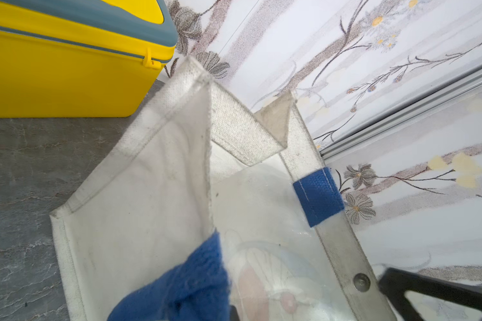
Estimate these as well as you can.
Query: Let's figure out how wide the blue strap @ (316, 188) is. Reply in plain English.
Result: The physical width of the blue strap @ (316, 188) comes out to 3.5 centimetres.
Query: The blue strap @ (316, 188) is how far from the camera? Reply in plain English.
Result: The camera's distance to the blue strap @ (316, 188) comes out to 20.6 centimetres.
